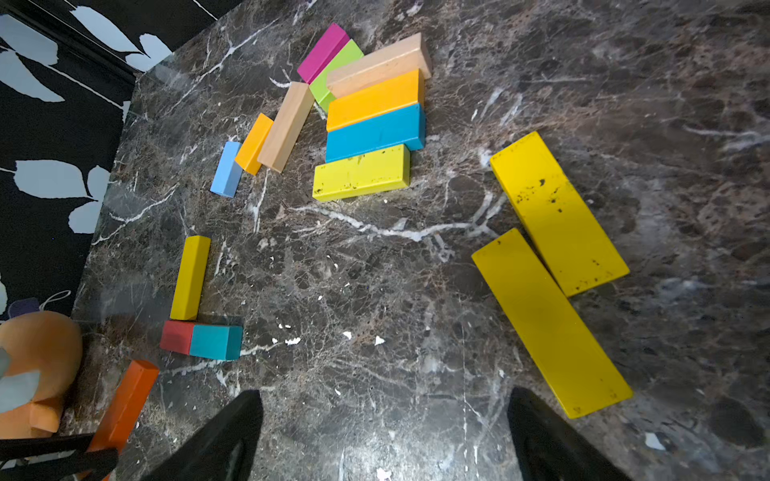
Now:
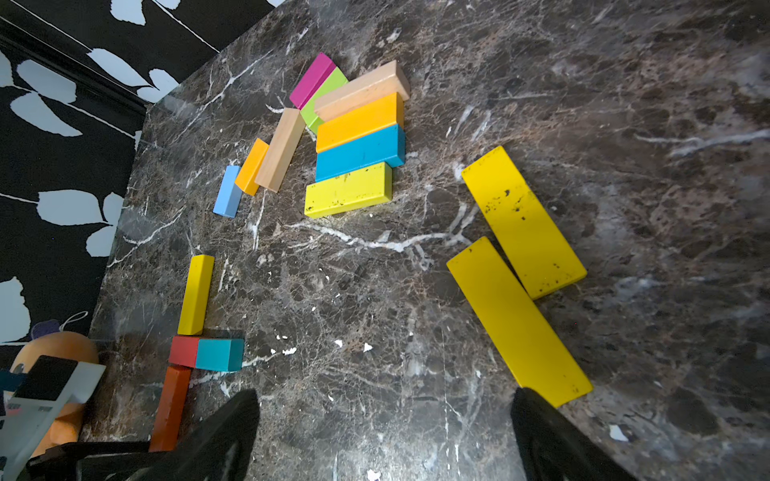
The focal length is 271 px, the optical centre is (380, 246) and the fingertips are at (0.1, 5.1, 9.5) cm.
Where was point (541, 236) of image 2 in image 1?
[580, 230]
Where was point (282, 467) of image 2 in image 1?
[284, 461]
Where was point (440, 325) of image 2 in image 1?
[460, 320]
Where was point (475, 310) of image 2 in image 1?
[502, 306]
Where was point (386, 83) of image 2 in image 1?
[407, 58]
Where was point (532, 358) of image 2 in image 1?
[567, 360]
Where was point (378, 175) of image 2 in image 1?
[396, 158]
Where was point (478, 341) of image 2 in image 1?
[502, 339]
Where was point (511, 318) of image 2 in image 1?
[544, 316]
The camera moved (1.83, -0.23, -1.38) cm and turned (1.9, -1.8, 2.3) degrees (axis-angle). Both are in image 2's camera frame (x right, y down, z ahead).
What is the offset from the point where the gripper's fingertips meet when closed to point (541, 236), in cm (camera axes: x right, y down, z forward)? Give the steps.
In image 1: (580, 230)
Lens distortion: small
Without the rotation = (580, 230) rotated by (-1.9, 1.8, -2.3) degrees = (592, 230)
Disparity in x = 592 - 541 = 51 px
Pixels from centre = 592 - 380 = 212 px
Depth = (focal length * move right - pixels from centre * move ahead) / disparity = (271 * 1.83 - 212 * (-1.38)) / 51 = (495.93 - (-292.56)) / 51 = 788.49 / 51 = 15.5 cm
Right of the camera = (x - centre x) * depth / focal length = (541 - 380) * 15.5 / 271 = 9.2 cm
Down from the camera = (y - centre y) * depth / focal length = (236 - 246) * 15.5 / 271 = -0.6 cm
Offset = (right, down, depth) - fingertips = (9.2, -0.6, 15.5) - (0.1, 5.1, 9.5) = (9.1, -5.7, 6.0) cm
Is that point where the fingertips would close? no
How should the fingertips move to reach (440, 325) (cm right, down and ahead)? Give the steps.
In image 1: (460, 320)
Lens distortion: small
Without the rotation = (460, 320) rotated by (-1.9, 1.8, -2.3) degrees = (473, 327)
Disparity in x = 473 - 440 = 33 px
Pixels from centre = 473 - 380 = 93 px
Depth = (focal length * move right - pixels from centre * move ahead) / disparity = (271 * 1.83 - 93 * (-1.38)) / 33 = (495.93 - (-128.34)) / 33 = 624.27 / 33 = 18.9 cm
Right of the camera: about 4.2 cm
Down from the camera: about 5.1 cm
Offset = (right, down, depth) - fingertips = (4.2, 5.1, 18.9) - (0.1, 5.1, 9.5) = (4.1, 0.0, 9.4) cm
Is that point where the fingertips would close? no
